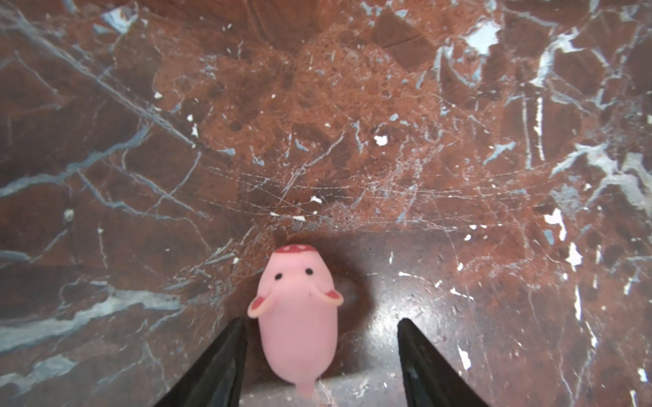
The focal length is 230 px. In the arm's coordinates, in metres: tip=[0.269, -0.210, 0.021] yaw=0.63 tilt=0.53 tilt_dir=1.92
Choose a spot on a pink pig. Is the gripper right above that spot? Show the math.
Pink pig: pixel (296, 314)
Spot straight below the gripper: (324, 331)
Gap right in the image ≈ -0.013 m
Gap up in the image ≈ 0.013 m
Image right, in the arm's axes = (cos(yaw), sin(yaw)) = (cos(0.63), sin(0.63)) = (0.808, 0.589)
Image up, in the arm's axes = (-sin(yaw), cos(yaw)) = (-0.589, 0.808)
Move = gap right * image right + gap up * image up = -0.013 * (0.808, 0.589) + 0.013 * (-0.589, 0.808) = (-0.018, 0.003) m
Goal = tip + move = (0.269, -0.210) + (-0.018, 0.003) = (0.251, -0.207) m
Length of the move = sqrt((-0.018)^2 + 0.003^2) = 0.018 m
Lined up (within 0.02 m)? 0.018 < 0.02, so yes
